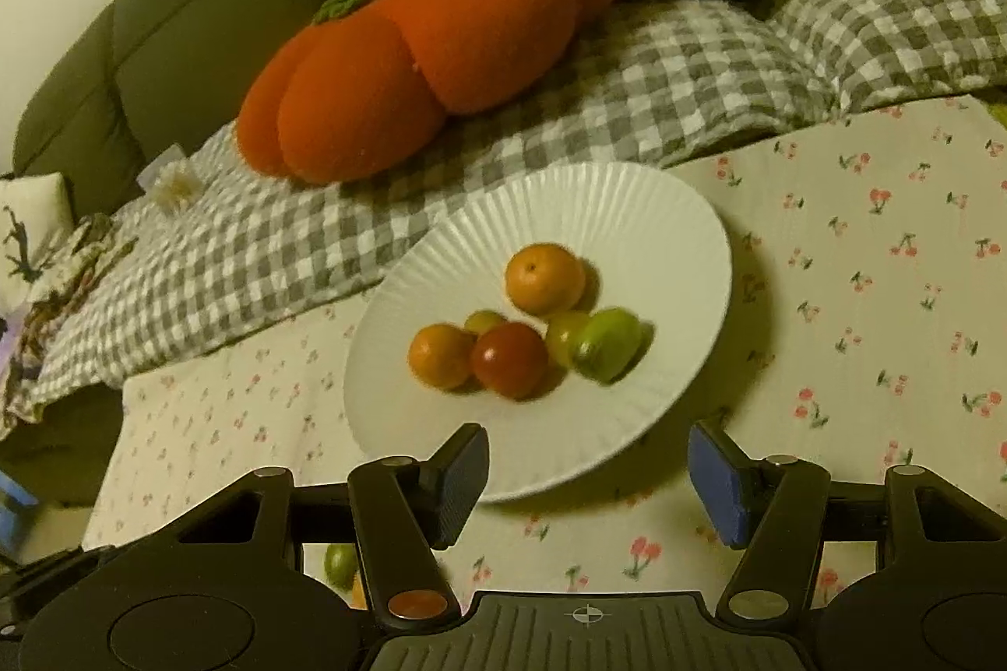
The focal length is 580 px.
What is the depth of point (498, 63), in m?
0.35
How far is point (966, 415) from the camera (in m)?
0.20
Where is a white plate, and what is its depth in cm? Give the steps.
Position in the image: (656, 244)
Edges: (360, 444), (718, 218)
Span in the image = sqrt((718 - 360)**2 + (444 - 218)**2) = 423 px
Real span ~ 20.4 cm
Distance from the camera = focal length * real span / span in the image = 580 * 20.4 / 423 = 28.0 cm
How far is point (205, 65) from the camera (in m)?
0.80
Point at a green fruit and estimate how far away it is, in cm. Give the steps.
Position in the image: (608, 342)
Edges: (586, 375), (628, 311)
Span in the image = sqrt((628 - 586)**2 + (375 - 311)**2) = 77 px
Real span ~ 3.3 cm
Distance from the camera = focal length * real span / span in the image = 580 * 3.3 / 77 = 24.9 cm
